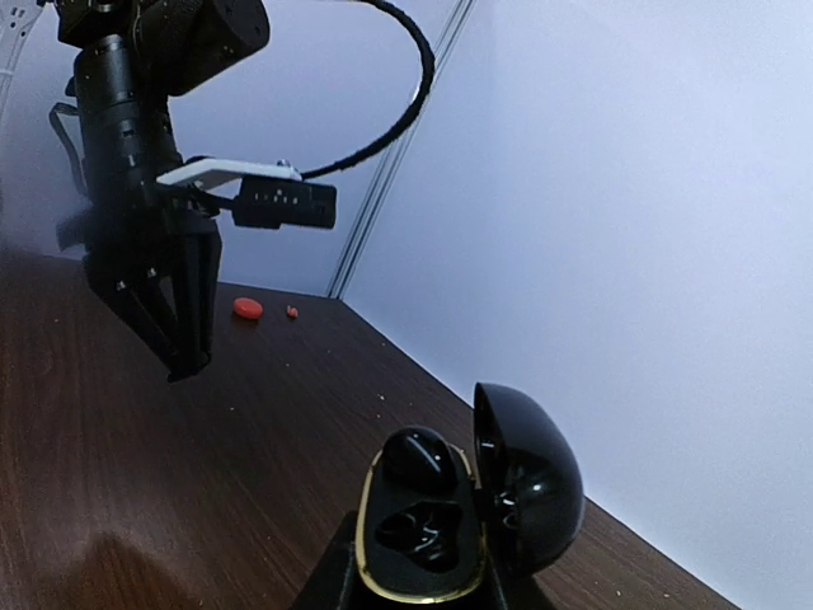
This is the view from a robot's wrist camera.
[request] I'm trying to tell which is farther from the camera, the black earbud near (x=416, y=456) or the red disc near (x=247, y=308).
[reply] The red disc.
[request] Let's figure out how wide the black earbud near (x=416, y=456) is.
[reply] 1.5 cm.
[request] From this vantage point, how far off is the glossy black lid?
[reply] 7.2 cm.
